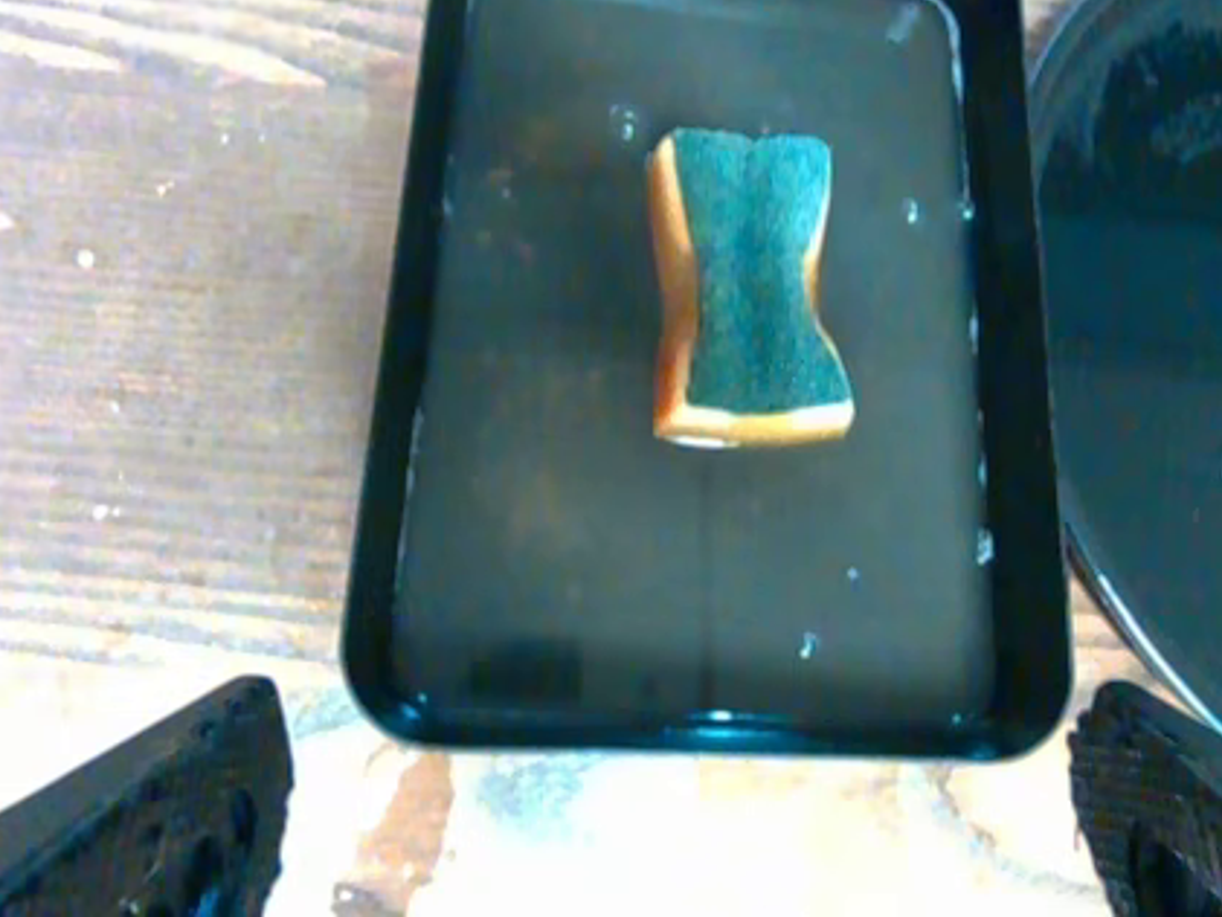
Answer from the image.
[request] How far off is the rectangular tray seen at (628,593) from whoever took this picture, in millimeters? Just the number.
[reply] 271
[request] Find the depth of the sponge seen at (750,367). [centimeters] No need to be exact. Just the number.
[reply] 27
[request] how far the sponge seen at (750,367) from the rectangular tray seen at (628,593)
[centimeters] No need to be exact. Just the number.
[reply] 7
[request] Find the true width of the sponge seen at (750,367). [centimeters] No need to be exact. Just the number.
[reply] 5
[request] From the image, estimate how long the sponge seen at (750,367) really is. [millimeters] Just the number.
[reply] 93
